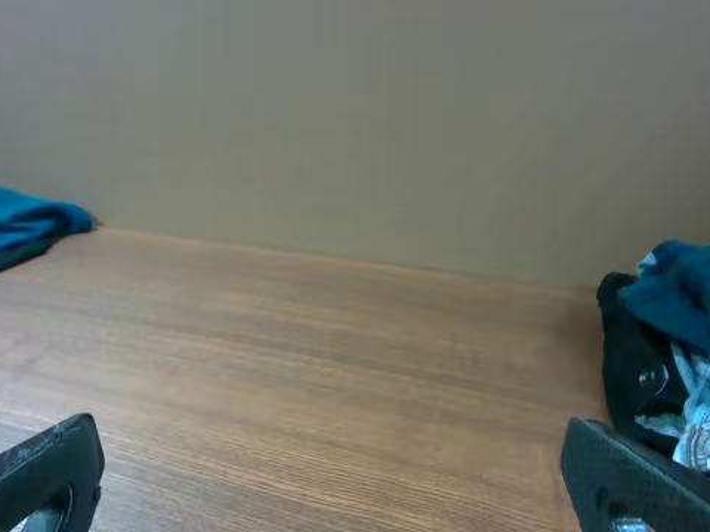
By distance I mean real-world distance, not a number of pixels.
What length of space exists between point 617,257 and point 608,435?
0.566 metres

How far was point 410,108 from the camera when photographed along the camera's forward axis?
1.820ft

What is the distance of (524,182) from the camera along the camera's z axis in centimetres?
56.4

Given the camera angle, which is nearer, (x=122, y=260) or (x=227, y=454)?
(x=227, y=454)

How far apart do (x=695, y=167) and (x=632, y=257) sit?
117 mm

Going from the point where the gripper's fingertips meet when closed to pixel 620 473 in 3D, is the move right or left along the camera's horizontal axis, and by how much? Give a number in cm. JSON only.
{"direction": "right", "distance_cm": 4.6}

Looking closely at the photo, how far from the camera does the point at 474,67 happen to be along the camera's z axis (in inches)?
20.52

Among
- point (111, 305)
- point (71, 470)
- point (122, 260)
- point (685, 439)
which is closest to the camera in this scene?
point (71, 470)

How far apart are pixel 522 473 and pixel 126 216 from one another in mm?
634

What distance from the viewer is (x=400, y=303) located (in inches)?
21.66

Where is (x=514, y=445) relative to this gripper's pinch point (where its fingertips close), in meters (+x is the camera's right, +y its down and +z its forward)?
(0.120, 0.099, 0.263)

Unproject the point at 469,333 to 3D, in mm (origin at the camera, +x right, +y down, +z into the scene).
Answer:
(118, 69, 497)

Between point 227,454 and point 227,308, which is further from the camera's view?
point 227,308

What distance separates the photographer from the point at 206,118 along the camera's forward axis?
616 mm

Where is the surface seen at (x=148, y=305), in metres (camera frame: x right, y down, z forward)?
(-0.227, 0.043, 0.522)

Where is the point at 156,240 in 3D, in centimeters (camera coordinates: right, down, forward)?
(-29.0, -3.8, 69.1)

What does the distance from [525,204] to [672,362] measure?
0.812 feet

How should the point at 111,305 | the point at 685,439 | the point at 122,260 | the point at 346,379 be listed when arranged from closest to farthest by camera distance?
1. the point at 685,439
2. the point at 346,379
3. the point at 111,305
4. the point at 122,260

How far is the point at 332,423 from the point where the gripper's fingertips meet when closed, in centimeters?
29.0

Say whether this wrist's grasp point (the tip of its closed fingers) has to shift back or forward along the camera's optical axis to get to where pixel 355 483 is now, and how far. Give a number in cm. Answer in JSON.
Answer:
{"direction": "forward", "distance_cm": 22.5}

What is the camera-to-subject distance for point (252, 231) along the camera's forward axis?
675 mm

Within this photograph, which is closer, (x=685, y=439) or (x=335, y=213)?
(x=685, y=439)

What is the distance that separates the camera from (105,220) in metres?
0.724

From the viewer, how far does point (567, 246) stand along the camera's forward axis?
0.586 meters

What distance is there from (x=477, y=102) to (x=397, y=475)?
40.1 centimetres

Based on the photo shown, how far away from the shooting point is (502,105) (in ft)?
1.745

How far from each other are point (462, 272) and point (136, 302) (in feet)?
1.306
